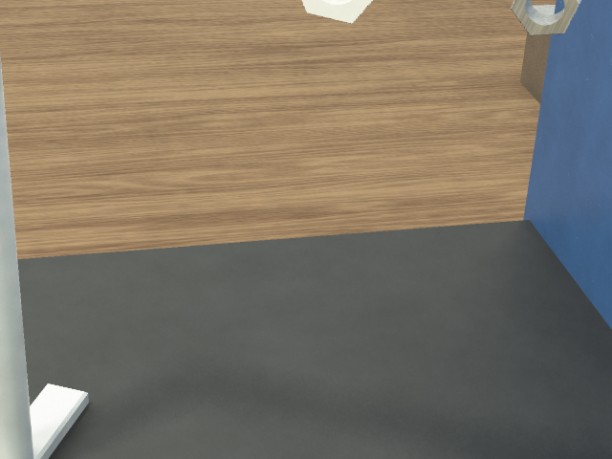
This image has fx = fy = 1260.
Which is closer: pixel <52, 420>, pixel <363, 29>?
pixel <52, 420>
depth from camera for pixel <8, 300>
713 millimetres
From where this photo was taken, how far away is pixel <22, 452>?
769 millimetres
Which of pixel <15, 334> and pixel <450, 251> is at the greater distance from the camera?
pixel <450, 251>
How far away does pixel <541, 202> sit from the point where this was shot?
1073 millimetres
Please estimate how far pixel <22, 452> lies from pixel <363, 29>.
3218 millimetres
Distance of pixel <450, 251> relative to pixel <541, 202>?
93 millimetres
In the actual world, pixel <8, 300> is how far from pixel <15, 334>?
25 millimetres
